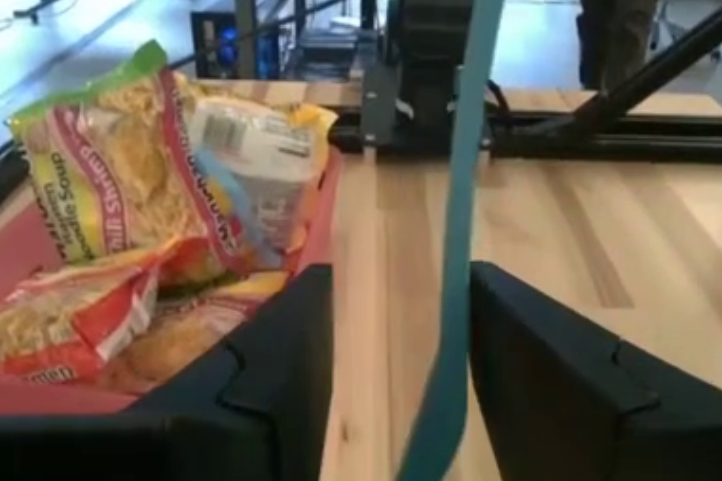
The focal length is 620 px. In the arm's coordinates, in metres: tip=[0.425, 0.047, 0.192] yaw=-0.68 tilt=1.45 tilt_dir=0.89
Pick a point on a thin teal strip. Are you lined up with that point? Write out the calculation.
Thin teal strip: pixel (470, 122)
Where the gripper would land if lowered vertically: below the image
Offset right in the image ≈ 0.009 m
Offset up in the image ≈ 0.002 m
Image right, in the arm's axes = (cos(yaw), sin(yaw)) = (cos(-0.68), sin(-0.68)) = (0.778, -0.629)
Image up, in the arm's axes = (-sin(yaw), cos(yaw)) = (0.629, 0.778)
Move = offset right × image right + offset up × image up = 0.009 × (0.778, -0.629) + 0.002 × (0.629, 0.778) = (0.008, -0.004) m
Target = tip + move = (0.425, 0.047) + (0.008, -0.004) = (0.433, 0.043) m
Distance to move = √(0.008² + (-0.004)²) = 0.009 m
Lined up (within 0.02 m)? 0.009 < 0.02, so yes
